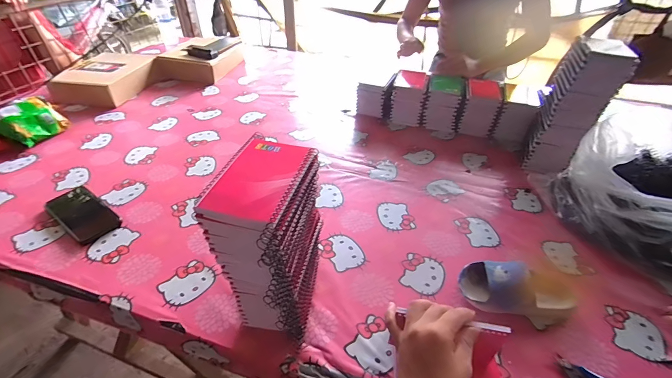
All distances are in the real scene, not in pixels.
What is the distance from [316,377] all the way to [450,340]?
0.20 meters

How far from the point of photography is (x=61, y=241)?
585 millimetres

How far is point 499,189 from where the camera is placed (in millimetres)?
734

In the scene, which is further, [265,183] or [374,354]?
[374,354]

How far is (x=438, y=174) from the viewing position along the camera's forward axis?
78.3 cm

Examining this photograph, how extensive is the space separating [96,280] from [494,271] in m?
0.65

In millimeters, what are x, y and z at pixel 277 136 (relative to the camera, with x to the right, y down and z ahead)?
(-164, -147, 885)

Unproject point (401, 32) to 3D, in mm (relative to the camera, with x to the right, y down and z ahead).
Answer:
(261, -626, 1272)

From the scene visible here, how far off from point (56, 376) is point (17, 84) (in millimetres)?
1082

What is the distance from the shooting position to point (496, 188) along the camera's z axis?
2.403 feet

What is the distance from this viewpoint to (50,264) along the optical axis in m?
0.54

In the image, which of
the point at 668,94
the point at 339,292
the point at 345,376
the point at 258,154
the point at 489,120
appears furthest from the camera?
the point at 668,94

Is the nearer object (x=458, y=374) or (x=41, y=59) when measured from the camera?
(x=458, y=374)

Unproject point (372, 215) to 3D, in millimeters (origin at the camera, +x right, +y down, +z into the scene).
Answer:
(75, 55, 658)

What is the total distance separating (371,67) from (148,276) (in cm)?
186.4

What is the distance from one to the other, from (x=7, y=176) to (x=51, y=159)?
0.09m

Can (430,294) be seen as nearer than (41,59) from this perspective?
Yes

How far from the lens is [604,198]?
1.944 ft

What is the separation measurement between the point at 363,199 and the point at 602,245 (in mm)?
453

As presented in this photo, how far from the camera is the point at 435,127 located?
924 millimetres

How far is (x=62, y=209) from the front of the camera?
635mm

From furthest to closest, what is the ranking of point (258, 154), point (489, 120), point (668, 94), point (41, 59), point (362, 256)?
point (668, 94), point (41, 59), point (489, 120), point (362, 256), point (258, 154)

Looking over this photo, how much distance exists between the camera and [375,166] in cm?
78.9
